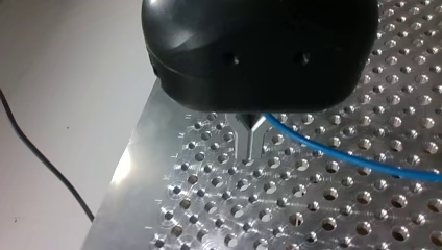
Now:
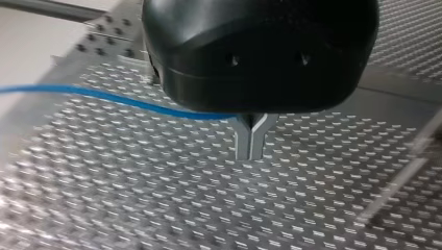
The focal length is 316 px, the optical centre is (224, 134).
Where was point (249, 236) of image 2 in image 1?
out of view
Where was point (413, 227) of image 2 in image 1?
out of view
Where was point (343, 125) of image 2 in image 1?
out of view
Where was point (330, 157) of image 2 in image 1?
out of view
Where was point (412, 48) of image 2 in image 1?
out of view
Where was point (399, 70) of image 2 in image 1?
out of view
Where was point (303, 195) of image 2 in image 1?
out of view
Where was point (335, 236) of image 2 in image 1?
out of view
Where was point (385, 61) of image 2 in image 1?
out of view
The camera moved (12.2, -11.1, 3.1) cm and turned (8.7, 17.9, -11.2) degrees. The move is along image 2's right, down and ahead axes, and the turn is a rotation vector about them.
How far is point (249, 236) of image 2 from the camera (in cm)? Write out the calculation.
Match in image 1: out of view, so can't triangulate
Estimated depth: about 29.0 cm
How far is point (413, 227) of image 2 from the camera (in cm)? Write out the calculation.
Match in image 1: out of view, so can't triangulate
Estimated depth: about 31.6 cm
